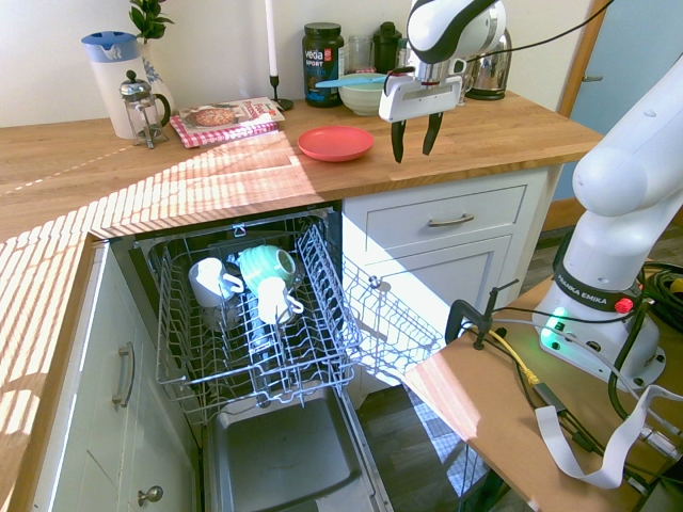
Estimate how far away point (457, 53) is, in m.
0.656
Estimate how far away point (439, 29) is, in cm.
61.2
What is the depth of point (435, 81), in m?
0.796
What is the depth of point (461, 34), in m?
0.619
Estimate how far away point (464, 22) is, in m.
0.594
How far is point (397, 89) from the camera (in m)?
0.767
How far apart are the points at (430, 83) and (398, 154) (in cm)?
14.9
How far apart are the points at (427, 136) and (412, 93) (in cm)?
13.7
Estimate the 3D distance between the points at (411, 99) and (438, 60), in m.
0.153
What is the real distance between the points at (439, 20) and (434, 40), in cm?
2.6
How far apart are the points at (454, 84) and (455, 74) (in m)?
0.036
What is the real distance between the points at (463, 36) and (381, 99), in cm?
20.0
